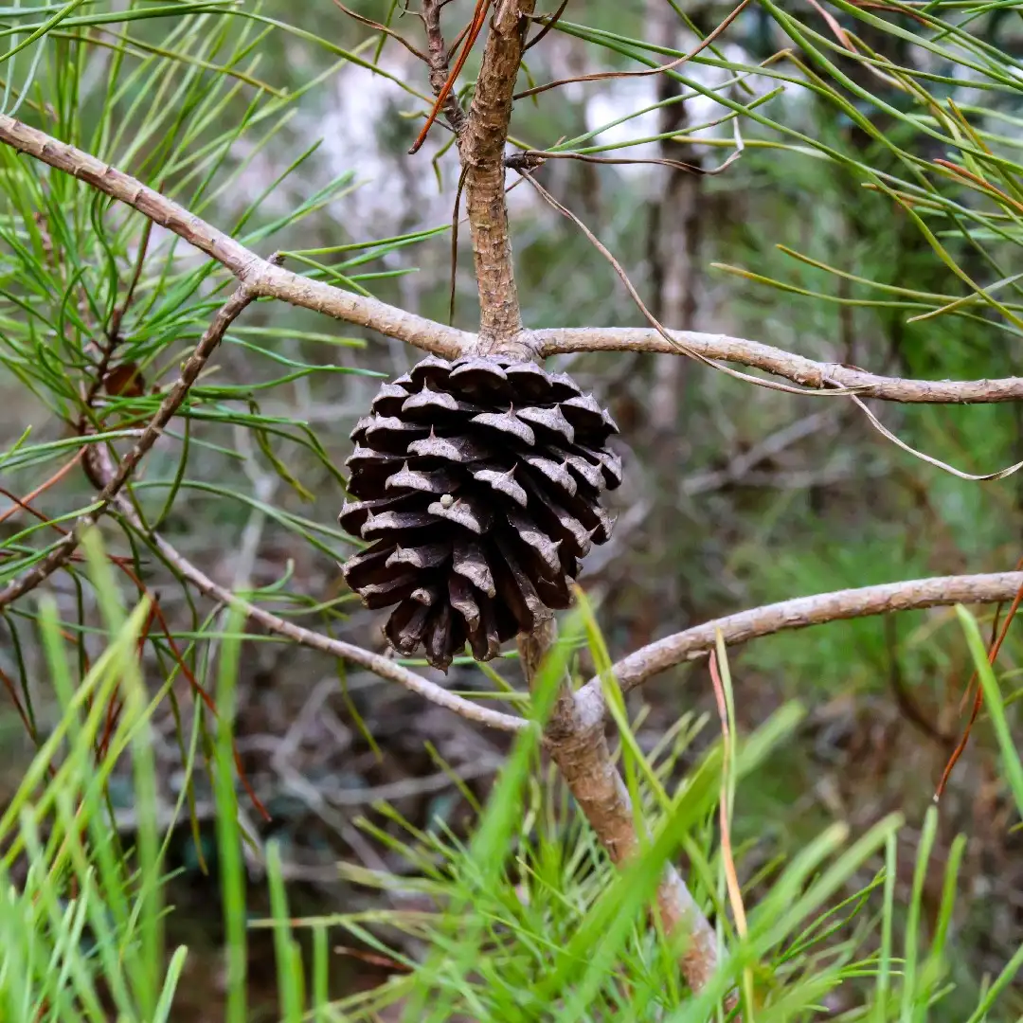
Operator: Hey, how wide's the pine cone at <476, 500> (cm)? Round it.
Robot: About 6 centimeters
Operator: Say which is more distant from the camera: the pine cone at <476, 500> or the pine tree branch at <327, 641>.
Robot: The pine tree branch
